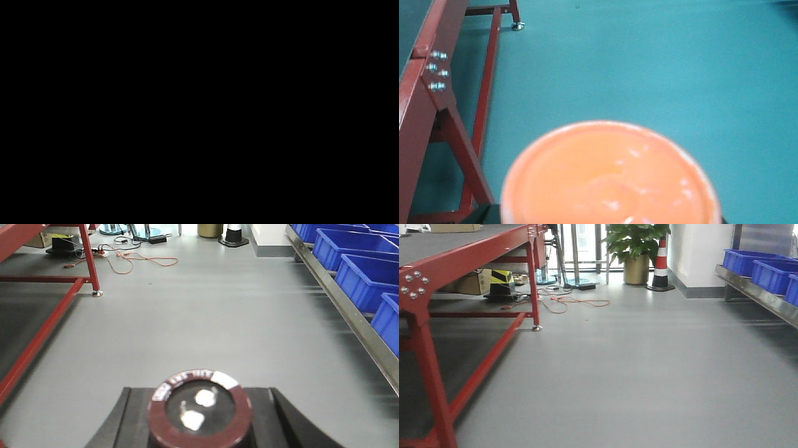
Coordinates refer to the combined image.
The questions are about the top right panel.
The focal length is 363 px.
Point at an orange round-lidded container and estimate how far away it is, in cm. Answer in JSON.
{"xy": [611, 208], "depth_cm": 8.4}
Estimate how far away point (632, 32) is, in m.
2.084
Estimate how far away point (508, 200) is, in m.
0.086
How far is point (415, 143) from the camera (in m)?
0.625
